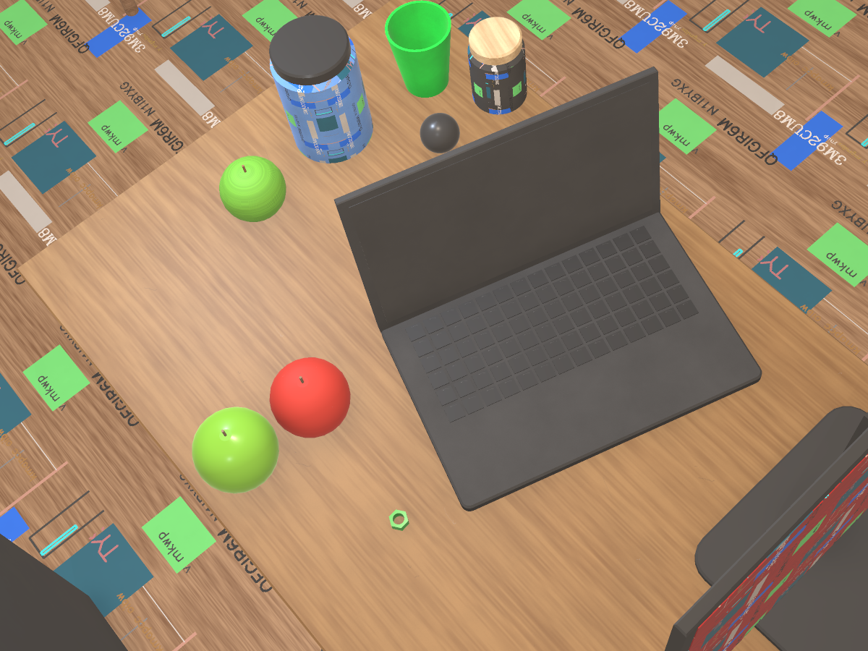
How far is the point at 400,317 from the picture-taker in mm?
1146

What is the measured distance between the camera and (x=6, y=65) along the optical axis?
2426 mm

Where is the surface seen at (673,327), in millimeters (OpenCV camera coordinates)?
(230, 2, 1121)

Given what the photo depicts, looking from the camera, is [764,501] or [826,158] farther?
[826,158]

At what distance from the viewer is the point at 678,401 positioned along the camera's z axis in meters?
1.085

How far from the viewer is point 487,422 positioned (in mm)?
1095

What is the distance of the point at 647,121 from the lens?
1075 mm

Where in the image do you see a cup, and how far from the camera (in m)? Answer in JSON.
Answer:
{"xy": [418, 34], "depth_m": 1.278}

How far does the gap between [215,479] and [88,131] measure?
146.0 centimetres

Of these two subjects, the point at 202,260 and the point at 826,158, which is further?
the point at 826,158

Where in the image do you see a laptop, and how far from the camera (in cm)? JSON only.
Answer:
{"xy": [542, 293], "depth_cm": 115.2}

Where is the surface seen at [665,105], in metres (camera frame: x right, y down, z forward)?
(0.438, -0.416, 2.208)

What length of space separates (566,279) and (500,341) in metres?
0.094

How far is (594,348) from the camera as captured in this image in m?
1.118

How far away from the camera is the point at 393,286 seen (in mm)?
1108

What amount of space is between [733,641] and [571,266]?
0.468 m

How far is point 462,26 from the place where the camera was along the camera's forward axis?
234.9 cm

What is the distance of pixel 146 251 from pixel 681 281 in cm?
55.7

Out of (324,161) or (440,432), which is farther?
(324,161)
